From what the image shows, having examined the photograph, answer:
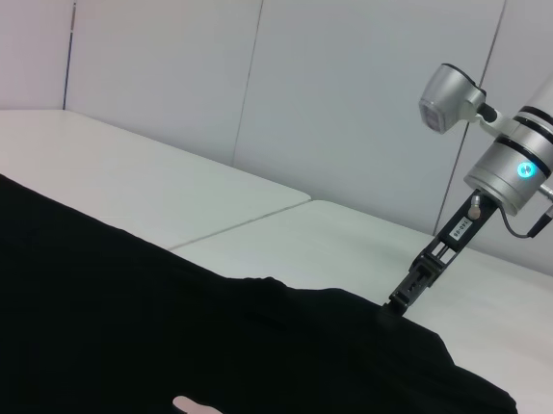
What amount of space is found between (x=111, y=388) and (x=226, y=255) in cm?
27.4

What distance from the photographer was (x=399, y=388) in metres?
0.453

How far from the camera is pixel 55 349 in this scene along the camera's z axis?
1.361 feet

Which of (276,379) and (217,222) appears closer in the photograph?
(276,379)

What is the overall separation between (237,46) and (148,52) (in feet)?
0.585

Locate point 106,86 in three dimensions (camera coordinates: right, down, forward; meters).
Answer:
(-0.321, -0.229, 1.117)

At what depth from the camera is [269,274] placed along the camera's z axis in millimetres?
623

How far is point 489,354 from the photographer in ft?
1.827

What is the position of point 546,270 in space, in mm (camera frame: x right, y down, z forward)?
(393, 92, 861)

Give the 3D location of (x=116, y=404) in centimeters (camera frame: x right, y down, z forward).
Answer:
(-10.1, 12.4, 37.2)

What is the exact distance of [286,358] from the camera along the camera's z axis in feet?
1.514

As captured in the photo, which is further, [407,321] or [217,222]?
[217,222]

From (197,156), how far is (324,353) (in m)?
0.633

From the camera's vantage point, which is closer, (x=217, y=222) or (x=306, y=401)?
(x=306, y=401)

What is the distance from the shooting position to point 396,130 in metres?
0.918

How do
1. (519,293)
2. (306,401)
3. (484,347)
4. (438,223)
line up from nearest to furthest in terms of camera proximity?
1. (306,401)
2. (484,347)
3. (519,293)
4. (438,223)

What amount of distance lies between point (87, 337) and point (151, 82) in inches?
28.63

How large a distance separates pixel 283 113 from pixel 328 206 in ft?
0.592

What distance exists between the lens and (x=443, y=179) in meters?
0.901

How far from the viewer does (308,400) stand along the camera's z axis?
416 millimetres

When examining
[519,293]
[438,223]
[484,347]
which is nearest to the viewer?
[484,347]

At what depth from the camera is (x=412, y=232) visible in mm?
901

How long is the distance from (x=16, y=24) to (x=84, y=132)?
8.58 inches
